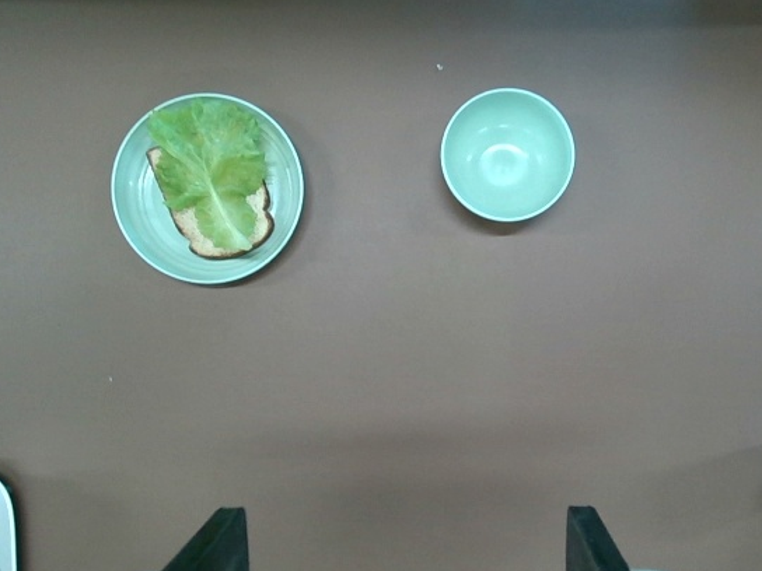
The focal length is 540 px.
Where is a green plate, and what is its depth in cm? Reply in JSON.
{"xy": [150, 231], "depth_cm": 57.4}
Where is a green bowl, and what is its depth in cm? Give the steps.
Pixel: (509, 146)
Opposite edges: (441, 155), (575, 155)
Apparent size = 575 - 441 = 134 px
Real size ≈ 13.5 cm
Depth = focal length × real size / apparent size = 540 × 13.5 / 134 = 54.4 cm
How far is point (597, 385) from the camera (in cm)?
60.3
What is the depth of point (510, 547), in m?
0.60
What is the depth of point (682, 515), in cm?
60.8
